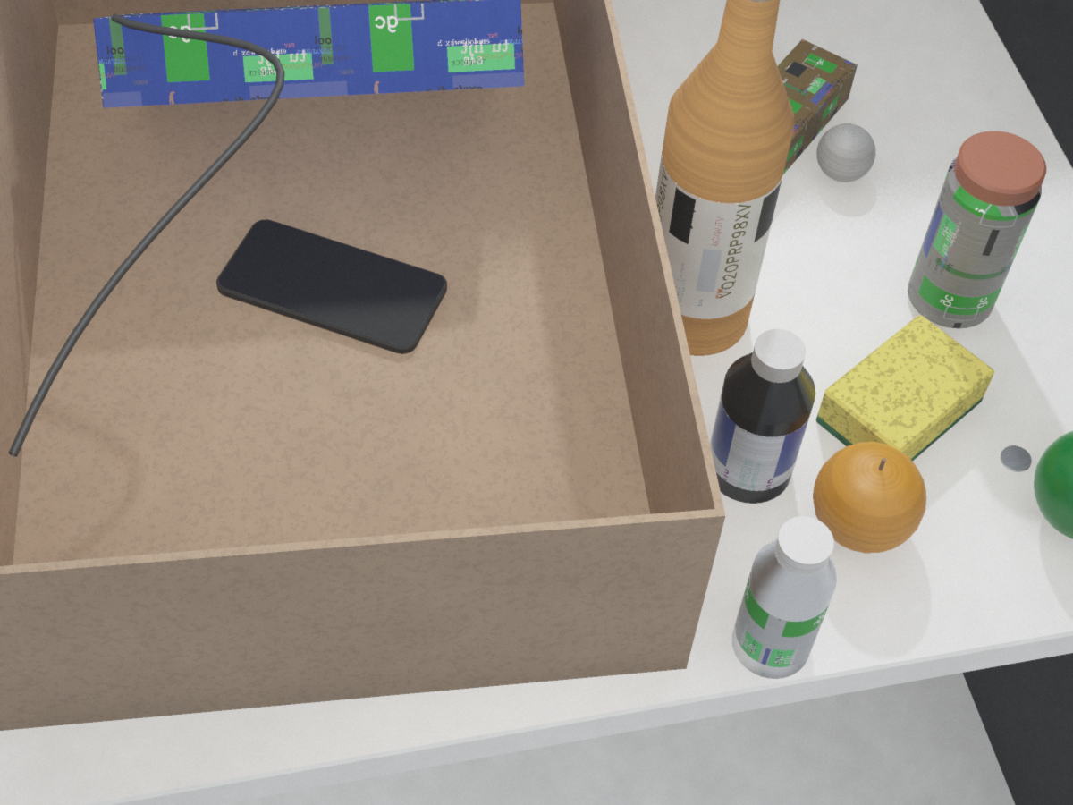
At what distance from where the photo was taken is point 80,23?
1.25 m

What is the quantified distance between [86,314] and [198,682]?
21.8cm

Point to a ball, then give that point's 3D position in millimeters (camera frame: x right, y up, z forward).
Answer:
[846,152], at (224, 181, 1151)

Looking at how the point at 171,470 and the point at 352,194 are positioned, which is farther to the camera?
the point at 352,194

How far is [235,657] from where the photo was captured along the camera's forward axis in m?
0.86

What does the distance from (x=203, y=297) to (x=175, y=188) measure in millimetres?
106

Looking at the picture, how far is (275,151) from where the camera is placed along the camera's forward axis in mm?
1174

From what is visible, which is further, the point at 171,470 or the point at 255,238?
the point at 255,238

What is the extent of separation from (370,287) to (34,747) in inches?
14.76

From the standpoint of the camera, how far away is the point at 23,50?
110.4 centimetres

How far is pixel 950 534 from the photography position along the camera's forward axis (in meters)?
1.00

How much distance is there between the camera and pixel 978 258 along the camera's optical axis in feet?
3.41

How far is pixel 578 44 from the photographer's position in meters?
1.16

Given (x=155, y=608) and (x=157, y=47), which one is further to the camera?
(x=157, y=47)

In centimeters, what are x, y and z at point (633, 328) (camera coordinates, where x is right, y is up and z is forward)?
(6.2, 4.7, 101.4)

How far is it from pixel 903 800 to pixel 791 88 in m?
0.80

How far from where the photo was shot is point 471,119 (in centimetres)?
120.3

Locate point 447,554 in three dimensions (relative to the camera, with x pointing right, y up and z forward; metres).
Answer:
(-0.045, -0.076, 0.803)
